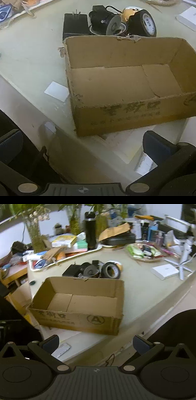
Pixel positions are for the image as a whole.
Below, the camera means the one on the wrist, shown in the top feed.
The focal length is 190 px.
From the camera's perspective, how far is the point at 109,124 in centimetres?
25.2

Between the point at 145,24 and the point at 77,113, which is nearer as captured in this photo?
the point at 77,113

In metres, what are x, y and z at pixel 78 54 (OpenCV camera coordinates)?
(-0.032, -0.072, 0.311)

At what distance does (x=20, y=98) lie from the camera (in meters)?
0.309

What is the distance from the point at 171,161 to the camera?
0.081 meters

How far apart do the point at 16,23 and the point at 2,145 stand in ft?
1.291

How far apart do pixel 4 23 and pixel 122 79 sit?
11.71 inches

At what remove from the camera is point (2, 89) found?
0.353 meters

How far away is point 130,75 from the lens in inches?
13.78

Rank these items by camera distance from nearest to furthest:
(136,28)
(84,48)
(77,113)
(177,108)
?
1. (77,113)
2. (177,108)
3. (84,48)
4. (136,28)

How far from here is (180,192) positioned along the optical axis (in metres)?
0.057

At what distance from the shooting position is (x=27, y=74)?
1.057ft

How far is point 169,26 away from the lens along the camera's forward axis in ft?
1.656

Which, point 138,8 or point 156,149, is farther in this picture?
point 138,8

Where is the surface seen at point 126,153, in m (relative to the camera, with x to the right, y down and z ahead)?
(0.042, 0.081, 0.267)

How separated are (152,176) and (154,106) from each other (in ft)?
0.598

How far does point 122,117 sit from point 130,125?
33mm

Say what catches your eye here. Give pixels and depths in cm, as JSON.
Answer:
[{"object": "cardboard box", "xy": [138, 82], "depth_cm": 34.3}, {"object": "tabletop", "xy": [29, 51], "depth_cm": 35.7}]
